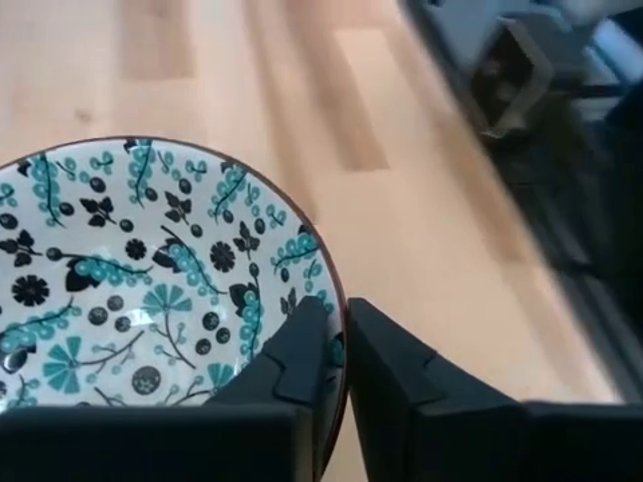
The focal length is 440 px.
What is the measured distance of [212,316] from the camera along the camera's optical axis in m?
0.14

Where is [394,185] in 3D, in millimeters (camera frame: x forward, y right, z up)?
(207, 34, 26)

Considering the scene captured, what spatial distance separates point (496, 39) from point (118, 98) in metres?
0.18

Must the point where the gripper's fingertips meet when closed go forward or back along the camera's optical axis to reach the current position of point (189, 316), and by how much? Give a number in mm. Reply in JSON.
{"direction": "forward", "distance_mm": 28}

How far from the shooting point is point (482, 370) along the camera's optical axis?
0.17 m

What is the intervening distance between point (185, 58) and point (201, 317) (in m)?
0.16

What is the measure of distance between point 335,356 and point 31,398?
94 millimetres

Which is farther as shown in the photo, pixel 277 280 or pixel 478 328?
pixel 478 328

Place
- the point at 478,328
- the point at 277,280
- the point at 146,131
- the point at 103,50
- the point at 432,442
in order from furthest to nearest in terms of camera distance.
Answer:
the point at 103,50
the point at 146,131
the point at 478,328
the point at 277,280
the point at 432,442

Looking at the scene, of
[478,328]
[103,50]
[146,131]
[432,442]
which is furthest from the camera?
[103,50]

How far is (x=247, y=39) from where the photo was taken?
0.24 meters

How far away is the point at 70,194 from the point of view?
124 millimetres

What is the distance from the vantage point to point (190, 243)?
135 millimetres

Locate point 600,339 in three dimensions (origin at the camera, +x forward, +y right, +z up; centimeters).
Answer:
(18.4, 11.5, -4.1)

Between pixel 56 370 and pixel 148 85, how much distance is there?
148mm

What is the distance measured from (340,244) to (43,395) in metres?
0.12

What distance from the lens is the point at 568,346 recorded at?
18.0 centimetres

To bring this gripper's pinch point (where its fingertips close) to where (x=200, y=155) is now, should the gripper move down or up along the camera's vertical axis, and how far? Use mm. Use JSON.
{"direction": "up", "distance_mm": 44}

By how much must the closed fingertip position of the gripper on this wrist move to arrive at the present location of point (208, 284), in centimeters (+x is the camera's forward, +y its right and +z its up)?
(2.7, -4.0, 0.6)

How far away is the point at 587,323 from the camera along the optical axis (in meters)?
0.19

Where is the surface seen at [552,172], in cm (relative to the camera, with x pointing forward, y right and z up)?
(20.2, 10.4, 3.1)

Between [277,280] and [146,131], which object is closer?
[277,280]

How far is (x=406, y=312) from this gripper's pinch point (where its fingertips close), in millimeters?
72

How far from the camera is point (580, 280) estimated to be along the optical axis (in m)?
0.20

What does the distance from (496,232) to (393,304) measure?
65 millimetres

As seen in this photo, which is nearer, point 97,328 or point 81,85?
point 97,328

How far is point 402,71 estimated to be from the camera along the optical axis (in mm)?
250
